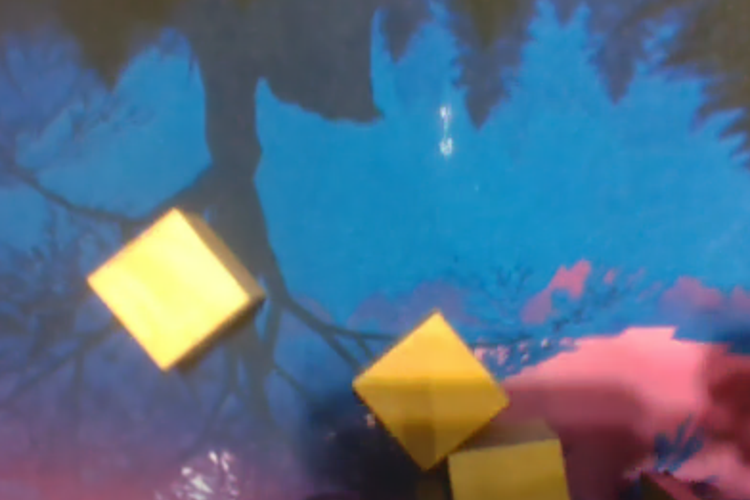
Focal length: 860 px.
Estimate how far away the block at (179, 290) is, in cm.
21.8
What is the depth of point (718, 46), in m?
0.247
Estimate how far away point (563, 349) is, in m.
0.250
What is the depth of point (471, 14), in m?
0.247
